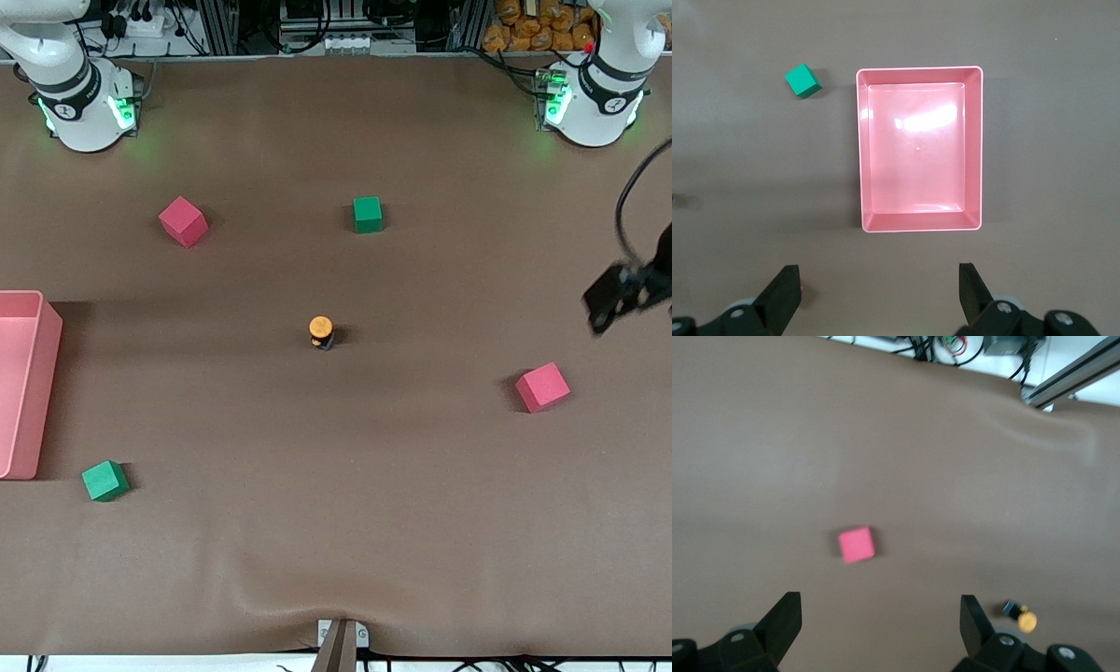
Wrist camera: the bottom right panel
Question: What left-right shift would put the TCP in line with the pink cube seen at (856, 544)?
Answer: Left: 7.5 cm

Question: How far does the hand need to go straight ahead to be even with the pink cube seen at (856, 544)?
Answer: About 38.3 cm

